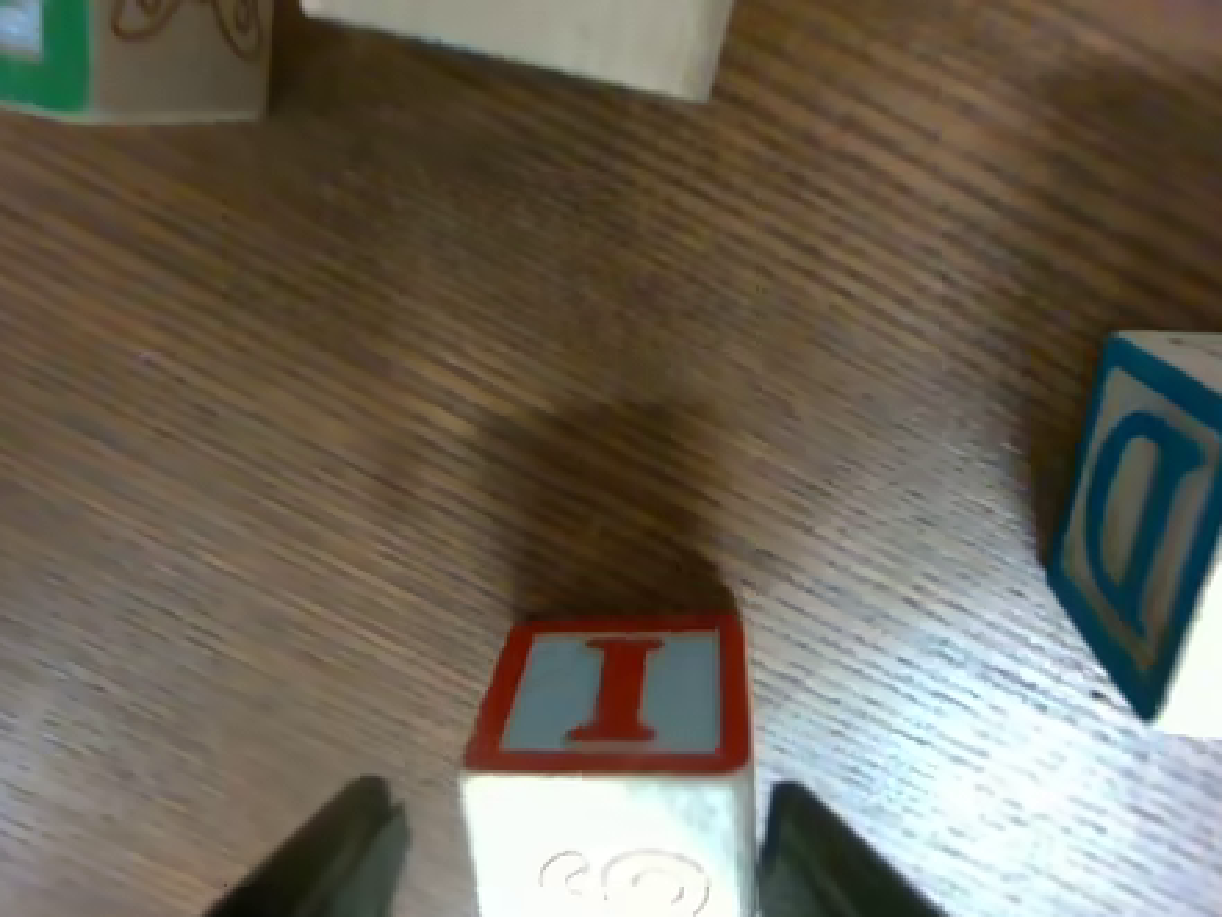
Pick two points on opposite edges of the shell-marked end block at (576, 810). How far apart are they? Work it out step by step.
True size ≈ 2.8 cm
Edges: (464, 814), (752, 804)
Size in pixels = √((752 − 464)² + (814 − 804)²) = 288 px
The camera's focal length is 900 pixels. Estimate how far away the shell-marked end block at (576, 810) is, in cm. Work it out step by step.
Depth = focal length × true size / size in pixels = 900 × 2.8 / 288 = 8.8 cm
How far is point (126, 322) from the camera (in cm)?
11.0
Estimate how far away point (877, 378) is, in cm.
9.9
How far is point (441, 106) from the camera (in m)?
0.095
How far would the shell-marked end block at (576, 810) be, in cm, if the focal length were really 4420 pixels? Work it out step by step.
Depth = focal length × true size / size in pixels = 4420 × 2.8 / 288 = 43.0 cm
